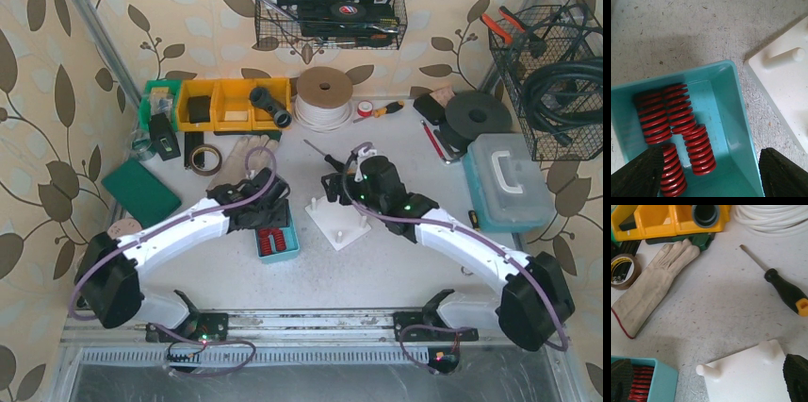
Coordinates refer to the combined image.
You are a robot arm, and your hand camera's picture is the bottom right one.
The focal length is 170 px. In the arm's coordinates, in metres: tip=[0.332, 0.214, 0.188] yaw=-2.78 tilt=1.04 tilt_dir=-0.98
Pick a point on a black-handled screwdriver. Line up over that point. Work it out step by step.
Black-handled screwdriver: at (786, 291)
Where the gripper would land: (752, 389)
Error right in the picture ≈ 0.071 m
Error up in the picture ≈ 0.129 m
Picture right, in the arm's axes = (cos(yaw), sin(yaw)) = (cos(-2.78), sin(-2.78)) = (-0.935, -0.354)
Picture up, in the arm's axes = (-sin(yaw), cos(yaw)) = (0.354, -0.935)
Move = error right × picture right + error up × picture up = 0.071 × (-0.935, -0.354) + 0.129 × (0.354, -0.935) = (-0.021, -0.146) m
New position = tip + move = (0.332, 0.214) + (-0.021, -0.146) = (0.311, 0.068) m
Distance to move = √((-0.021)² + (-0.146)²) = 0.148 m
Lined up already (within 0.02 m)? 0.148 ≥ 0.02, so no
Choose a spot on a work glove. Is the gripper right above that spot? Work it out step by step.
Work glove: at (656, 285)
Where the gripper would land: (752, 389)
Error right in the picture ≈ -0.170 m
Error up in the picture ≈ 0.203 m
Picture right, in the arm's axes = (cos(yaw), sin(yaw)) = (cos(-2.78), sin(-2.78)) = (-0.935, -0.354)
Picture up, in the arm's axes = (-sin(yaw), cos(yaw)) = (0.354, -0.935)
Move = error right × picture right + error up × picture up = -0.170 × (-0.935, -0.354) + 0.203 × (0.354, -0.935) = (0.231, -0.130) m
New position = tip + move = (0.332, 0.214) + (0.231, -0.130) = (0.563, 0.084) m
Distance to move = √(0.231² + (-0.130)²) = 0.265 m
Lined up (within 0.02 m)? 0.265 ≥ 0.02, so no
